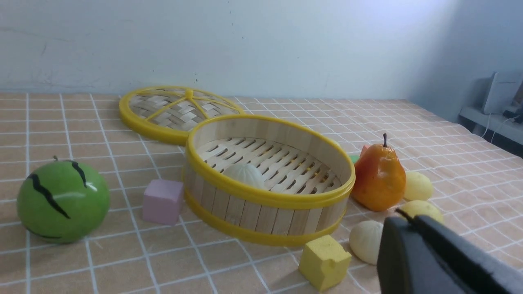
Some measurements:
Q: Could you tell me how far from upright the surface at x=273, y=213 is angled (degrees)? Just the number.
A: 2
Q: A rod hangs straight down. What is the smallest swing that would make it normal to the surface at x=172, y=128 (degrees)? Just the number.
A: 12
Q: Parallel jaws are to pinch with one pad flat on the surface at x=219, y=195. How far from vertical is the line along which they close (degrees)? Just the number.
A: 88
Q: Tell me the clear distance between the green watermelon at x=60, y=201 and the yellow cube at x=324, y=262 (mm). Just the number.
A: 190
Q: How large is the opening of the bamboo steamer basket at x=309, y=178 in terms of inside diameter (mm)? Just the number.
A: 211
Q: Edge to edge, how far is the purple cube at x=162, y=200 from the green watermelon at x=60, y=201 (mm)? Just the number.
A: 40
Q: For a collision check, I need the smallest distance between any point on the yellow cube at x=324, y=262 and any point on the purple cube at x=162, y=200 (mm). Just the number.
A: 135
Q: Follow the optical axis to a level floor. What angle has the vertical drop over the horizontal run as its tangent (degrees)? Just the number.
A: 25
